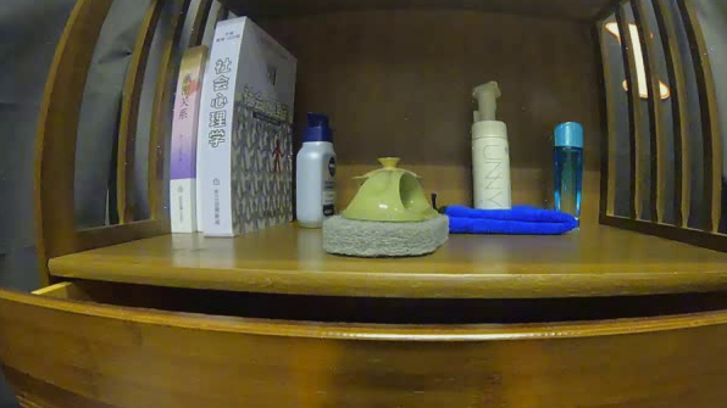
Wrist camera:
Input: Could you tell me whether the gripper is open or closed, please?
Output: Can't tell; no gripper is visible
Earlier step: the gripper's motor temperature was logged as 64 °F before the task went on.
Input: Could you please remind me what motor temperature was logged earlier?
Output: The motor temperature logged earlier was 64 °F.
Input: The point at [422, 352] or the pump bottle at pixel [489, 147]: which one is nearer the camera?
Output: the point at [422, 352]
Input: The point at [560, 235] is how far from the point at [422, 352]?
Output: 28.3 cm
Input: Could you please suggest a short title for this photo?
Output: Wooden shelf above an open drawer
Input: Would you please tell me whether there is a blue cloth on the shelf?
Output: Yes, there is a folded bright blue cloth on the shelf.
